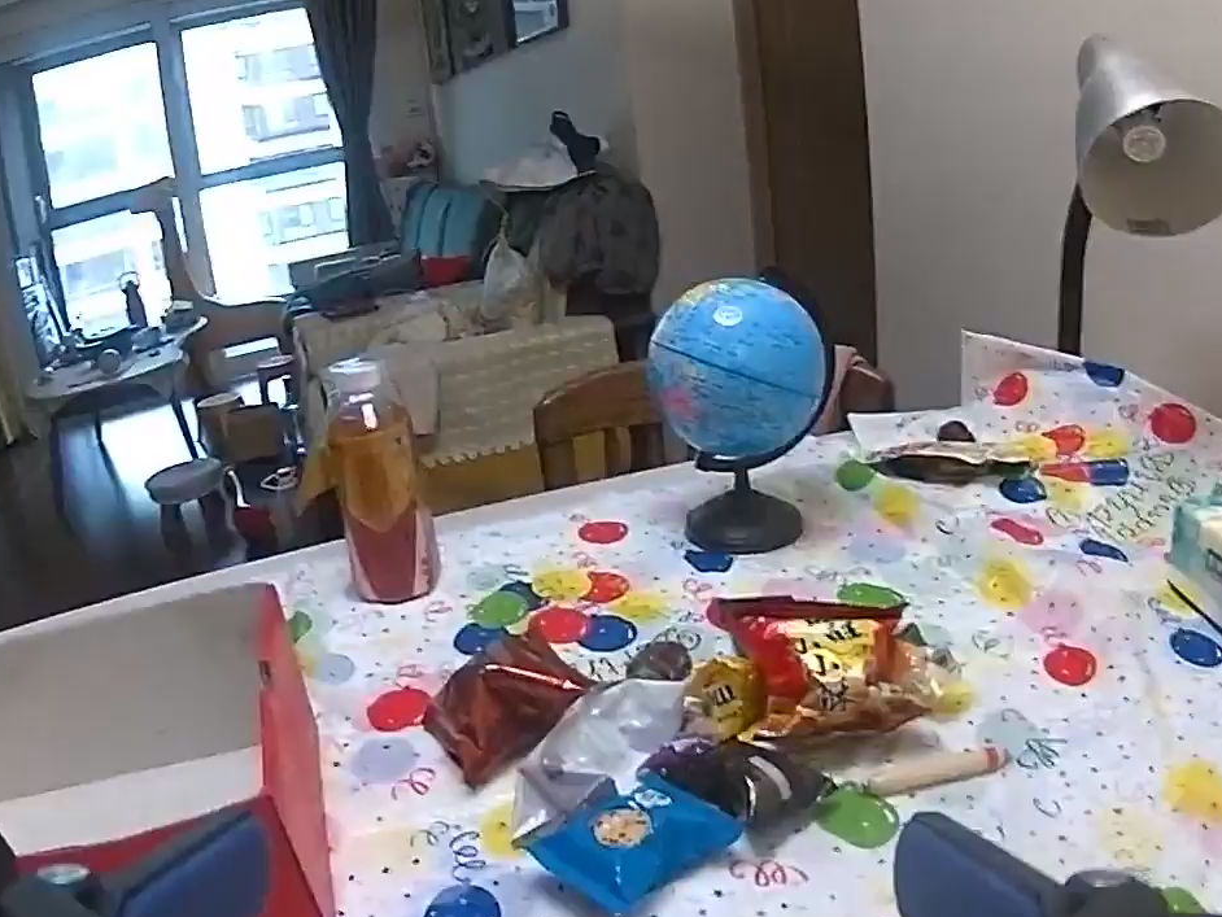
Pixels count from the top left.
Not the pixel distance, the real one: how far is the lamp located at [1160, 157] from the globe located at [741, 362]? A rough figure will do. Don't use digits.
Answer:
Three hundred eighty-one millimetres
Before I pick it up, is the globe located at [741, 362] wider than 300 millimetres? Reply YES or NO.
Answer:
NO
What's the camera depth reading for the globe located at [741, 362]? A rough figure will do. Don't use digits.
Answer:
Six hundred seventy-eight millimetres
